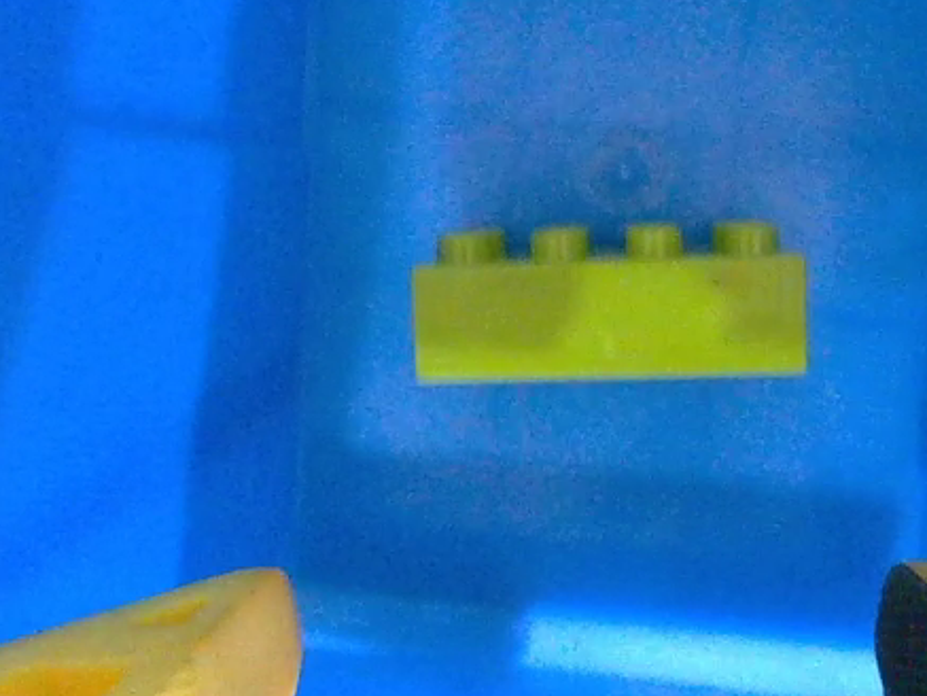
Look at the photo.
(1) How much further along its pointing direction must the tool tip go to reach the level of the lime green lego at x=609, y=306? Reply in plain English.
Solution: Ignoring sideways offset, the lime green lego at x=609, y=306 is ahead of the fingertips along the gripper's axis by 5.7 centimeters.
